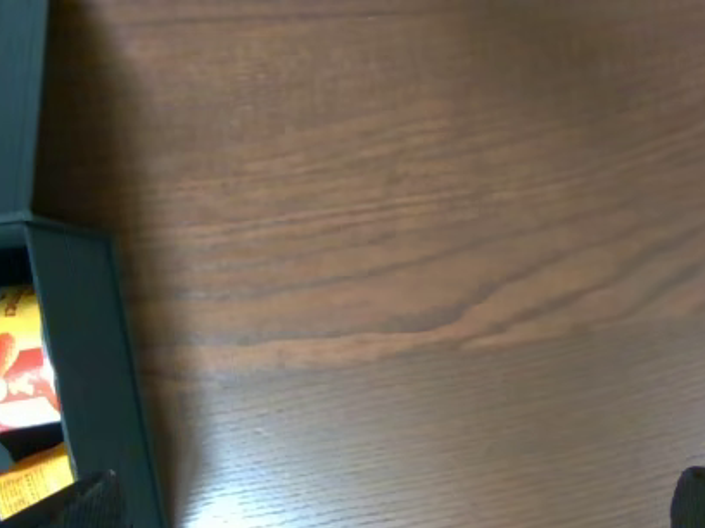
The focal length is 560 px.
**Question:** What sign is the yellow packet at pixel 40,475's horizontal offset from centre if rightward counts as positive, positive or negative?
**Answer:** Negative

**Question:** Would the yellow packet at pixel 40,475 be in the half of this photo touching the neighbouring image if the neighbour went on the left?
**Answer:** Yes

